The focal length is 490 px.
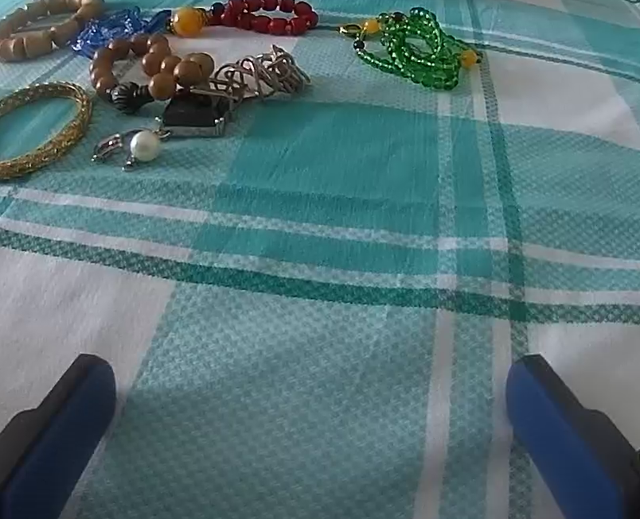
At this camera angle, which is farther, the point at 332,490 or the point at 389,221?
the point at 389,221

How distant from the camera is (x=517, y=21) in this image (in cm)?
26.8

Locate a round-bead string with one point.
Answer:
[154,67]

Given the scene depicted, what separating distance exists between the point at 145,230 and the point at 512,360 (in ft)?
0.377

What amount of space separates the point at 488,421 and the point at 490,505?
2.1cm

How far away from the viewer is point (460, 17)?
266 millimetres

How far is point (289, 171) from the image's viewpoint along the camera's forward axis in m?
0.167

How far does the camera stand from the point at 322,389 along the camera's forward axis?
4.58 inches

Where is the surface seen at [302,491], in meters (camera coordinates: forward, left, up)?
(0.099, 0.004, -0.051)

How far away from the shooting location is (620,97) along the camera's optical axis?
21.2 centimetres

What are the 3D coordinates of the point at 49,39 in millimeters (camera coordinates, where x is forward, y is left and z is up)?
(230, 156, 124)

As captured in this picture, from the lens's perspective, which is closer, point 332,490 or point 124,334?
point 332,490

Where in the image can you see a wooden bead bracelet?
(43, 25)

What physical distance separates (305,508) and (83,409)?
0.051 metres

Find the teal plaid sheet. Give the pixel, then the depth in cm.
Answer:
(397, 262), 14.2 cm

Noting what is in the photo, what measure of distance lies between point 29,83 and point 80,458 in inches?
8.24

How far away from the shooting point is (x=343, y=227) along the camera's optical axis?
15.0cm

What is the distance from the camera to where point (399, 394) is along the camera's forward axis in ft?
0.378

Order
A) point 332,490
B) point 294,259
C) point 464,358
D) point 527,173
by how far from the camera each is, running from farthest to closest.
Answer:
point 527,173, point 294,259, point 464,358, point 332,490

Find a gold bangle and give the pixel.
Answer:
(25, 131)

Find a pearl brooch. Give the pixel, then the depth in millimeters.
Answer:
[134, 147], 164 millimeters

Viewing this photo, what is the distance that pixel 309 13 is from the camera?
0.242 m
